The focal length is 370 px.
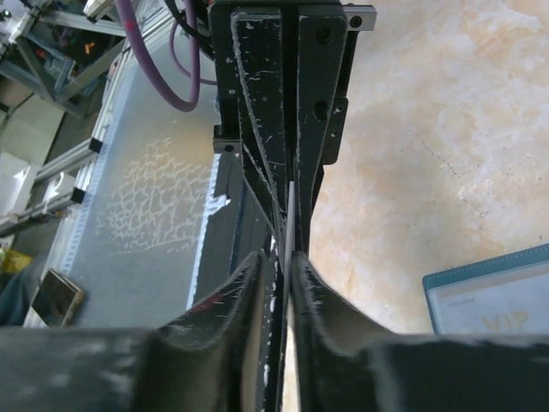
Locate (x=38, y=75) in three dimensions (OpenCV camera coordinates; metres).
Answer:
(-2.192, -1.205, 3.492)

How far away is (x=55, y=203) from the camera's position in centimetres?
78.1

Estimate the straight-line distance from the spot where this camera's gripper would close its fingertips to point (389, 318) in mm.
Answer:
179

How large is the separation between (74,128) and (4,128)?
1.317 meters

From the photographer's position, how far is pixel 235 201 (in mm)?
455

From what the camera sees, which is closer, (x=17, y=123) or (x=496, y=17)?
(x=496, y=17)

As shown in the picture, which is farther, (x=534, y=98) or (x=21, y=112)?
(x=21, y=112)

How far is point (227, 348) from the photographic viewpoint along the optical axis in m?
0.061

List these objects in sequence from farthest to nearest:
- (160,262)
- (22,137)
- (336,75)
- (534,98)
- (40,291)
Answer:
(22,137) → (40,291) → (160,262) → (534,98) → (336,75)

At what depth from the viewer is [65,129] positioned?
3.891m

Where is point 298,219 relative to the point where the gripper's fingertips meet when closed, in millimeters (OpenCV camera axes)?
(11, -15, 31)

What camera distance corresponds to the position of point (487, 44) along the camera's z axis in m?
0.327

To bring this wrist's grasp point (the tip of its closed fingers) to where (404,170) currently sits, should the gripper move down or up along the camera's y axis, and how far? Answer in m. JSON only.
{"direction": "up", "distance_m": 0.054}

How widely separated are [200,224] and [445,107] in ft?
1.024

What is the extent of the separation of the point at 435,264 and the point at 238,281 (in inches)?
8.67

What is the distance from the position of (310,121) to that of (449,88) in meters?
0.224

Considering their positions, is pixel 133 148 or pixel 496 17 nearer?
pixel 496 17

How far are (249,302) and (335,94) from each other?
0.469 feet

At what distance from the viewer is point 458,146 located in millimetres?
307

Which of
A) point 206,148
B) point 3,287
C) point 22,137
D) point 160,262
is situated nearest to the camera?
point 160,262

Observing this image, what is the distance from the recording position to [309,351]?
66mm

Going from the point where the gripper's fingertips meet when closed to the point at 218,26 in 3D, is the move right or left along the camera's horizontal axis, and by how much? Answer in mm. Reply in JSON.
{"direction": "left", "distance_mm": 26}

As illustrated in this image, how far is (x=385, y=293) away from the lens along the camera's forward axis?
11.73 inches

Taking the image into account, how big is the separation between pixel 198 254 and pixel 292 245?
302 millimetres

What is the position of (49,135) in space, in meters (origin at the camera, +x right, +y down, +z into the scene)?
(-2.404, -0.755, 4.018)

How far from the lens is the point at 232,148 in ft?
0.776

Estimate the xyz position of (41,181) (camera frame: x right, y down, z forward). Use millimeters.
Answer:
(-566, -59, 915)
